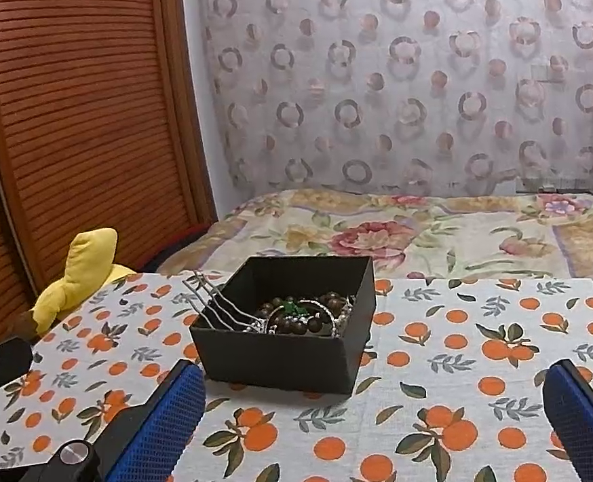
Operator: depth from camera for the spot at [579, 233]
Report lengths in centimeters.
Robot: 100.6 centimeters.
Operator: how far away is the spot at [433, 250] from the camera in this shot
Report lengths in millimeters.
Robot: 1109 millimeters.
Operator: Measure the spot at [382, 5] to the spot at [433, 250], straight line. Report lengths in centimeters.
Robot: 142.2 centimeters.
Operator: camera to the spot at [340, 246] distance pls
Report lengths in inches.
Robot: 48.6 inches.
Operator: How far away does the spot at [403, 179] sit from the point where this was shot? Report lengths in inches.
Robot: 85.2 inches.
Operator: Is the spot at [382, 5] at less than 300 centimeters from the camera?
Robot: Yes.
